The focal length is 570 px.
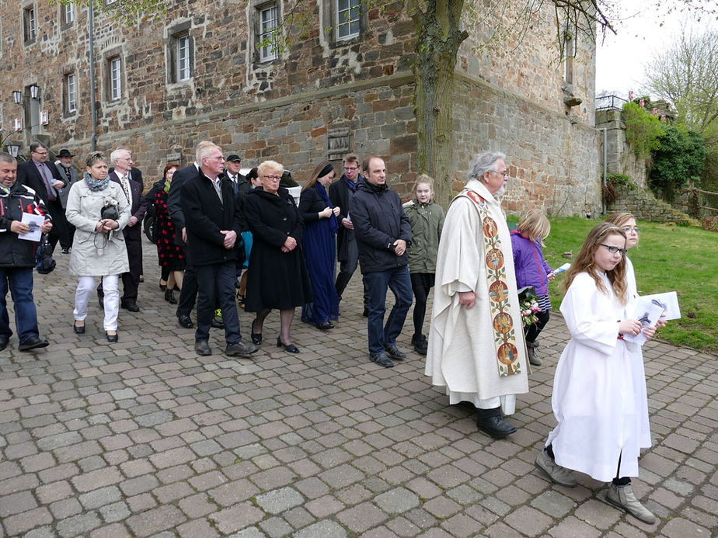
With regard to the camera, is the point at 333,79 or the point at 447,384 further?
the point at 333,79

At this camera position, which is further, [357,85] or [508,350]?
[357,85]

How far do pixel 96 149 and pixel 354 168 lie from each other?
16755 mm

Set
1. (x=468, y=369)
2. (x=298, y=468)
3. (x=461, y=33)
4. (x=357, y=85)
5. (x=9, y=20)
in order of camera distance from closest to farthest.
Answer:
(x=298, y=468), (x=468, y=369), (x=461, y=33), (x=357, y=85), (x=9, y=20)

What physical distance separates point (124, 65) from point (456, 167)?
12764 millimetres

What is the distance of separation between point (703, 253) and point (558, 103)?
736 cm

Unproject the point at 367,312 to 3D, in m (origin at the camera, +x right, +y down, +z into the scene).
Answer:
(0.11, 0.57, 7.56)

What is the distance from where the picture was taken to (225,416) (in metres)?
4.19

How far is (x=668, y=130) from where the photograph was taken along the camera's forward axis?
76.0 ft

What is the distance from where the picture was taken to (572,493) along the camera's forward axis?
3281 mm

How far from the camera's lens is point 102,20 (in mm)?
20047

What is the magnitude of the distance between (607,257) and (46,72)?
25809 mm

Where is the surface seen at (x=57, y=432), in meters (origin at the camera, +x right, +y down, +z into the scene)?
(-2.00, 1.08, 3.82)

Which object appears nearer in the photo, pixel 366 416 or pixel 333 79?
pixel 366 416

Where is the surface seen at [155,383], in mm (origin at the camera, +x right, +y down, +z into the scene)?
(-1699, 962, 4805)

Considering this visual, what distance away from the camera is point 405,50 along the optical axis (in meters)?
12.0

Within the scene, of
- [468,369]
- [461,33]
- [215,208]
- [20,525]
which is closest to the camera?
[20,525]

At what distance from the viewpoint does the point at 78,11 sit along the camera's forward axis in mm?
21359

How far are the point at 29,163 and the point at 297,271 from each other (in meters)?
5.07

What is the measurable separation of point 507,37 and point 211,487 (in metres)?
13.8

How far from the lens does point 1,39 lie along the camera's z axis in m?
26.1

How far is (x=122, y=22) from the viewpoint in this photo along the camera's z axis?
19094 mm

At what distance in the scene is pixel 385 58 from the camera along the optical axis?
12.4 meters
